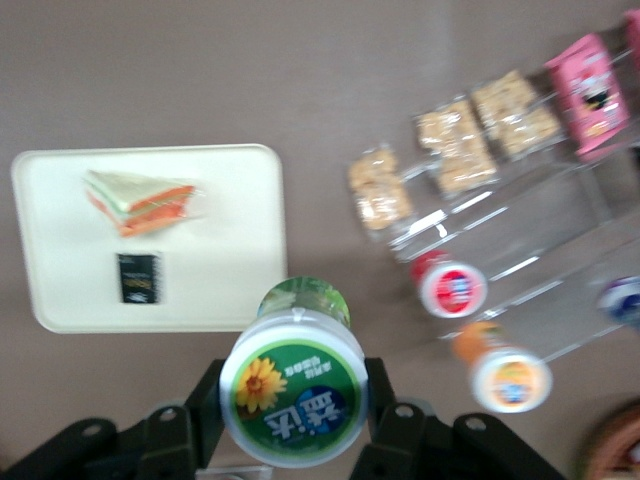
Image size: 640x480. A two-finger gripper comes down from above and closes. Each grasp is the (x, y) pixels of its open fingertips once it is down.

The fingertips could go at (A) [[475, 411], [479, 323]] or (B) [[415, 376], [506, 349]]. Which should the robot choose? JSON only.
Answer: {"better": "A", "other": "finger_hits_object"}

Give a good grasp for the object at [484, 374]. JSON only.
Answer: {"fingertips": [[462, 392], [535, 341]]}

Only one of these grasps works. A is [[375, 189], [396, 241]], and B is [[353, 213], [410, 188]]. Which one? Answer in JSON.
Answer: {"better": "B", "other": "finger_hits_object"}

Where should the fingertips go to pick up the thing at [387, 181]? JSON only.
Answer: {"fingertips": [[348, 203], [409, 183]]}

